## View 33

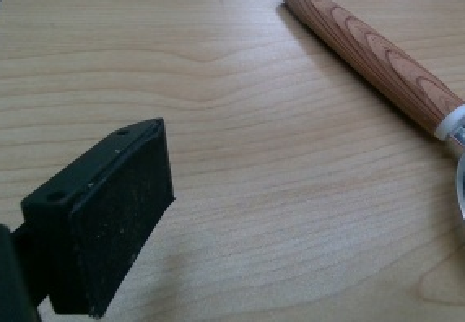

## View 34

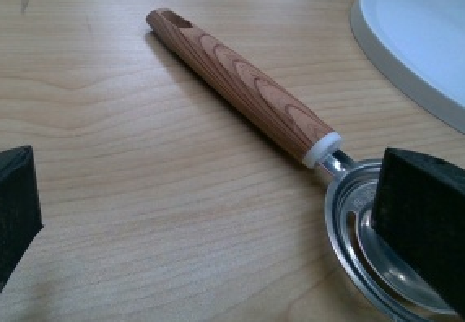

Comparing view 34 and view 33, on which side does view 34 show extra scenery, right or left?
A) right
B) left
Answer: A
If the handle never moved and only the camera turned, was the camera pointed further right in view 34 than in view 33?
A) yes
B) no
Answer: A
